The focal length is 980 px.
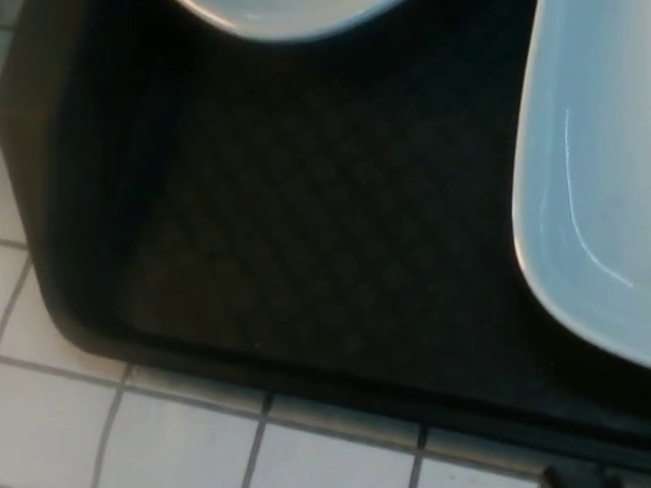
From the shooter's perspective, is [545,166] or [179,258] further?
[179,258]

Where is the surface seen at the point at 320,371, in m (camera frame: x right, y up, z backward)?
(-0.001, -0.038, -0.289)

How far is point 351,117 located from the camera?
1.021ft

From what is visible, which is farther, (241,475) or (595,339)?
(241,475)

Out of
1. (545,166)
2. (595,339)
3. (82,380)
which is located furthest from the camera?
(82,380)

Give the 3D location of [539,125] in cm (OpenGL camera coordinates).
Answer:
(6.0, 3.3, -27.8)

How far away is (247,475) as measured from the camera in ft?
0.94

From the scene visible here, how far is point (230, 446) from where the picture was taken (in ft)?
0.96

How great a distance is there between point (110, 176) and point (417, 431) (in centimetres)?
13.1

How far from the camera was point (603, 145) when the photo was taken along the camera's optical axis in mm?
282

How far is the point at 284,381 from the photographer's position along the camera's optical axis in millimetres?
287

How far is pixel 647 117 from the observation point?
282 millimetres

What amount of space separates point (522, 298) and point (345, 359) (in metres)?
0.05

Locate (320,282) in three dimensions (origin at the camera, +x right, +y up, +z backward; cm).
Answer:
(-0.1, -1.2, -29.7)

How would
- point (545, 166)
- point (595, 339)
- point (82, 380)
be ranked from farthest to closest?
point (82, 380) → point (545, 166) → point (595, 339)

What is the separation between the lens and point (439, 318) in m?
0.28

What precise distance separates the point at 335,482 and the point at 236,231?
8.5cm

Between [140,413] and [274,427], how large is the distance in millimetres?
45

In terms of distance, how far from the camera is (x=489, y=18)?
1.008 feet

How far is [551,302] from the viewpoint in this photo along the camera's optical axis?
254 millimetres

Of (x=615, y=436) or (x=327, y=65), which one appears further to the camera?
(x=327, y=65)

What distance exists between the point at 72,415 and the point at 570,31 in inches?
7.59

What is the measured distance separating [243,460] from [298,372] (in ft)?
0.10
